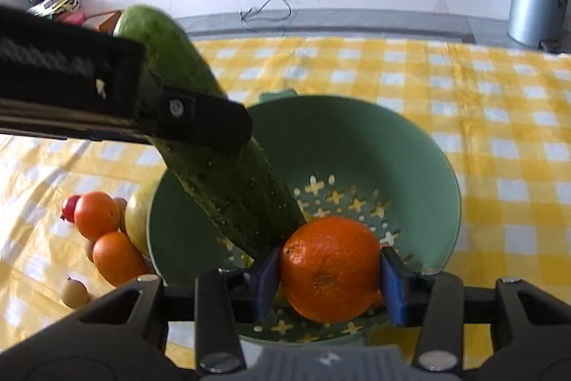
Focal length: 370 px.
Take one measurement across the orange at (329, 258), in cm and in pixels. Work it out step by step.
True span ~ 3.9 cm
Edge pixels: (329, 216), (331, 323)
Apparent span = sqrt((331 - 329)**2 + (323 - 216)**2) = 107 px
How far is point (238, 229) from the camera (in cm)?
16.0
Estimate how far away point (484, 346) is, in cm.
21.2
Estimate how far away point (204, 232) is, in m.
0.255
